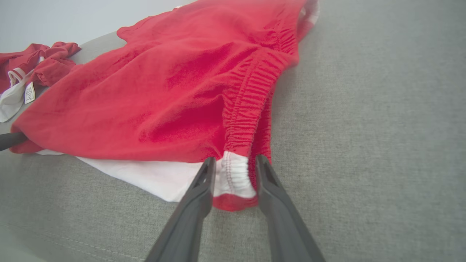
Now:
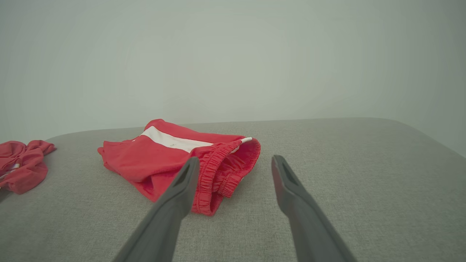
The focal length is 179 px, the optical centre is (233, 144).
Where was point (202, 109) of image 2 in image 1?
out of view
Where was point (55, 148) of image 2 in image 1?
[79, 48]
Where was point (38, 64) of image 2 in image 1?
out of view
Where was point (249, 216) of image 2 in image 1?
[340, 61]
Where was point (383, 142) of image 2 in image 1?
out of view
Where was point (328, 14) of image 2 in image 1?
out of view
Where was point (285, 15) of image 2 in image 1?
out of view
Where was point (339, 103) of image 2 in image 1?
out of view
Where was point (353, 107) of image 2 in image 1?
out of view
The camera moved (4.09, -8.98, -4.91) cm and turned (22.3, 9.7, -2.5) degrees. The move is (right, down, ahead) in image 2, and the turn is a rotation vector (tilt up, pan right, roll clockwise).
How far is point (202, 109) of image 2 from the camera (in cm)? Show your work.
Match in image 1: out of view, so can't triangulate
Depth by eye ≈ 69.4 cm
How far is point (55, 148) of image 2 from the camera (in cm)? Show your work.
Match in image 1: (79, 48)
Lens distortion: too large to triangulate
Depth by eye ≈ 43.5 cm
